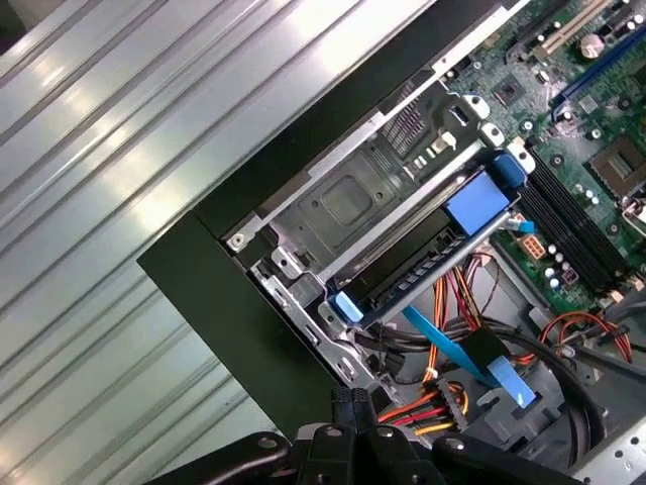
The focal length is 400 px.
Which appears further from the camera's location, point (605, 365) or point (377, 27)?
point (377, 27)

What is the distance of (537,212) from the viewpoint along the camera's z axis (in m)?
0.330

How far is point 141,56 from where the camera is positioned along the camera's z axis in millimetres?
353

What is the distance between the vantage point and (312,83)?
1.163ft

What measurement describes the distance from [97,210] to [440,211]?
0.307 meters

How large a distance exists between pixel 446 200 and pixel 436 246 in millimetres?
23

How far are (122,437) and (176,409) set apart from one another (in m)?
0.055

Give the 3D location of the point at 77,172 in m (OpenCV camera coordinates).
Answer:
(-0.222, -0.068, 0.356)

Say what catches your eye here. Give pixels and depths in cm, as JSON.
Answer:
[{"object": "slats", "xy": [111, 142], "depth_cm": 35.6}]

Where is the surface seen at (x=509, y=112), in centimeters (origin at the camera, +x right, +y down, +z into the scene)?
(15.8, -11.4, 33.6)

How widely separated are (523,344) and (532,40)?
249mm

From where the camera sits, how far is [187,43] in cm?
35.4

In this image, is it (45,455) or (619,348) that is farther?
(45,455)

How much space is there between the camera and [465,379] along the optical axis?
35.1 cm

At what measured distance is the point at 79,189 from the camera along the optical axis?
1.172 feet

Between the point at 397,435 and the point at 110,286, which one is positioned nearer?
the point at 397,435

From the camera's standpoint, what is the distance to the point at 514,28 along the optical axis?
33.4 centimetres

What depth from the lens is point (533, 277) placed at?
1.108 feet
